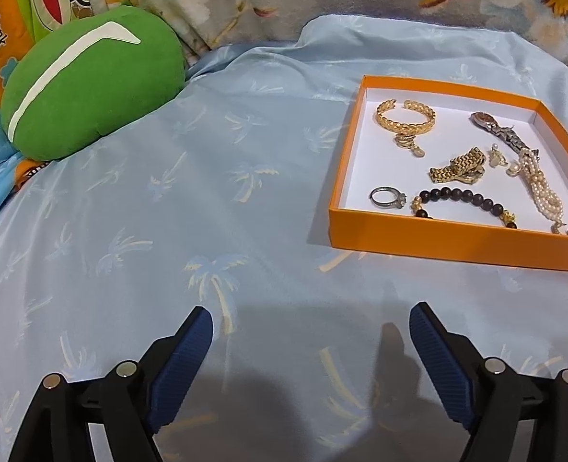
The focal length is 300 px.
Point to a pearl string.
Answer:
[541,193]

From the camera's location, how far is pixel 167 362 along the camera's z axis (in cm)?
7.4

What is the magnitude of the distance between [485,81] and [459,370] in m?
0.34

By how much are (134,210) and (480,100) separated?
1.141 feet

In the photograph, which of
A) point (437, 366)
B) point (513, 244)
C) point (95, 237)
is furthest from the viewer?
point (95, 237)

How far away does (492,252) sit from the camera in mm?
130

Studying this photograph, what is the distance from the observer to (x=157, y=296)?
0.529ft

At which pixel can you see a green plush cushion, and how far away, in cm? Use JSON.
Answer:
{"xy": [88, 78], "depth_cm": 33.0}

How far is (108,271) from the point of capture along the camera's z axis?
0.18 metres

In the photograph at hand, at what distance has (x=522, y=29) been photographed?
239mm

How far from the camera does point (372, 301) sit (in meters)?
0.14

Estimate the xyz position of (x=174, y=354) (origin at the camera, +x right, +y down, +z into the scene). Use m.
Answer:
(-0.033, 0.037, 0.079)

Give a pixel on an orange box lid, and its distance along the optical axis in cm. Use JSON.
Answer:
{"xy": [467, 246], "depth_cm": 13.2}

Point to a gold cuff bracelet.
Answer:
[405,119]

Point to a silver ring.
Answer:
[387,198]

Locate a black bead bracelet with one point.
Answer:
[463,196]

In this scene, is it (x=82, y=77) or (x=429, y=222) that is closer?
(x=429, y=222)

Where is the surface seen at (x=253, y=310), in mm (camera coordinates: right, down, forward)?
(-16, 41, 147)

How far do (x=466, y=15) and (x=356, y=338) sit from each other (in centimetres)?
44.1

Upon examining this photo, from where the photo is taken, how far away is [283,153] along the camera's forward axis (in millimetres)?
238

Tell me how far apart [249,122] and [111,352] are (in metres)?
0.23

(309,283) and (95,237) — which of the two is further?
(95,237)

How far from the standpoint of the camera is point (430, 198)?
17.8 cm
